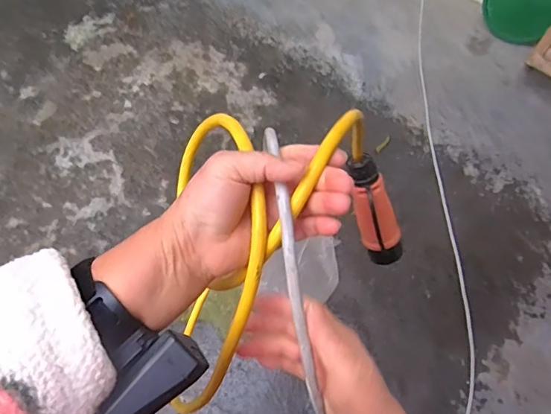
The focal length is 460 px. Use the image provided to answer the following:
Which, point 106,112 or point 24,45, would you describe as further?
point 24,45

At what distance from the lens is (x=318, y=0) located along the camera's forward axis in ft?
7.085

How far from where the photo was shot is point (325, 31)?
6.636 feet

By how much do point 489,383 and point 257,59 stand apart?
1.446m

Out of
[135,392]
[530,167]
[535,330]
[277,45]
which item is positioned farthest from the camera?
[277,45]

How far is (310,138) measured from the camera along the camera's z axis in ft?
5.624

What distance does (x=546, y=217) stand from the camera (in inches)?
58.90

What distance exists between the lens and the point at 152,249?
28.9 centimetres

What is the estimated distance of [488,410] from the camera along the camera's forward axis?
1212mm

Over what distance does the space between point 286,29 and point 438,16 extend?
668mm

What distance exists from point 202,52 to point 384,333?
1383 mm

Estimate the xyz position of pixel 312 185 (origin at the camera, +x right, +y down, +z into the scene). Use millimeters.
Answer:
(25, -15, 312)

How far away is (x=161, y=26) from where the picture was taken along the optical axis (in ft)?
6.880

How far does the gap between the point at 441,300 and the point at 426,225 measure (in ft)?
0.802

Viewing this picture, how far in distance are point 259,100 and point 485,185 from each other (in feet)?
2.905

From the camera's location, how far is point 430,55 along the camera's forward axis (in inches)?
73.30

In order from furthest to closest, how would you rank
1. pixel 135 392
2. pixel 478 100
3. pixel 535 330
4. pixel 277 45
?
pixel 277 45
pixel 478 100
pixel 535 330
pixel 135 392

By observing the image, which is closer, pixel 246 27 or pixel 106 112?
pixel 106 112

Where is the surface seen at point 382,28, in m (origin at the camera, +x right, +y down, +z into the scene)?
(0.472, -0.789, 2.013)

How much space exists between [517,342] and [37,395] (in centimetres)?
137.1

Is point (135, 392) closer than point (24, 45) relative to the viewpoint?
Yes

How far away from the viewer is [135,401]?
0.270m

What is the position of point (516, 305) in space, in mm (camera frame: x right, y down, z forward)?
(711, 291, 1343)
